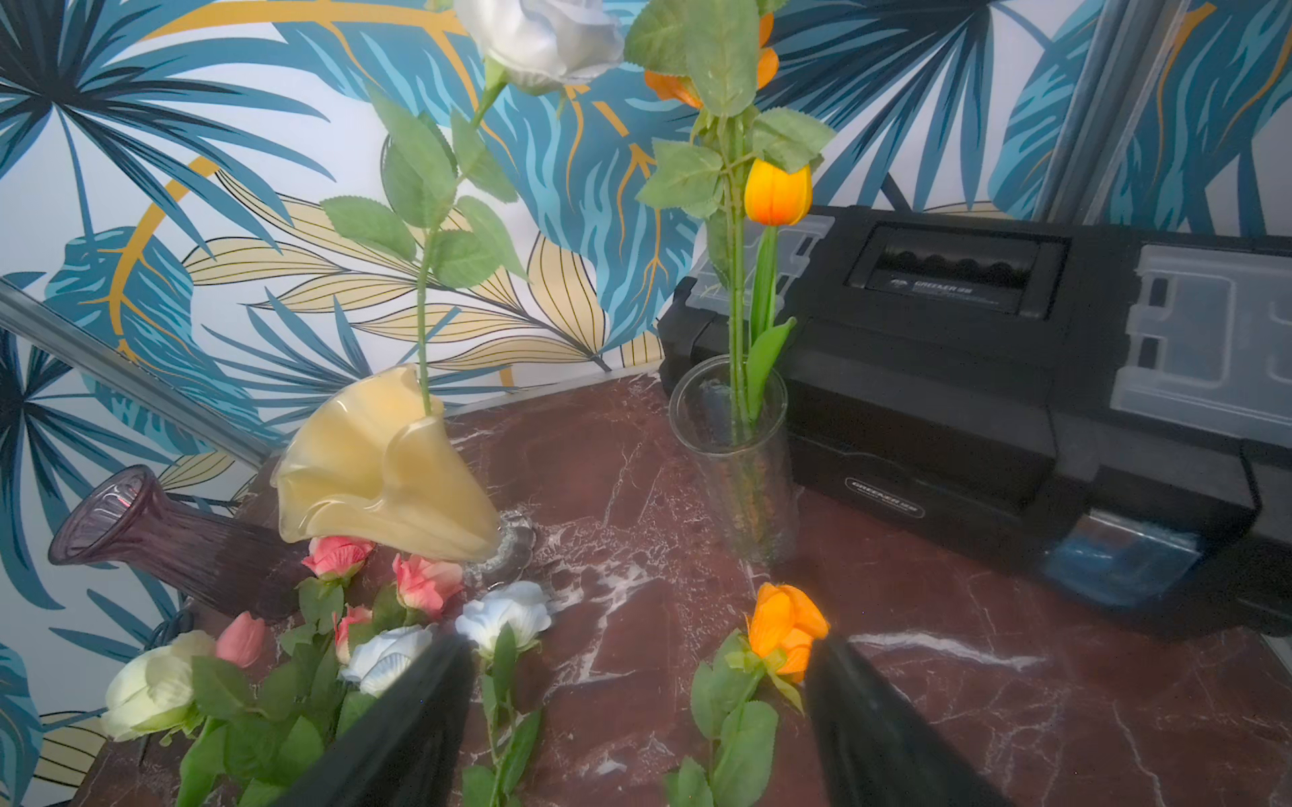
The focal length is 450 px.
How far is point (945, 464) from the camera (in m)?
0.30
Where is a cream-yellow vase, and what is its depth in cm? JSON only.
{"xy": [338, 475], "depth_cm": 39.4}
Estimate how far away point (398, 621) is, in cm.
49.5
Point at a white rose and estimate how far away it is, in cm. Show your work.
Pixel: (554, 40)
Edge pixels: (478, 47), (623, 47)
Span in pixels = 623 - 478 = 145 px
True span ~ 6.2 cm
Distance from the camera = focal length * true span / span in pixels = 450 * 6.2 / 145 = 19.2 cm
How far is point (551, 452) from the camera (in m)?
0.59
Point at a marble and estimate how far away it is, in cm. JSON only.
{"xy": [1087, 713], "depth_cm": 30.8}
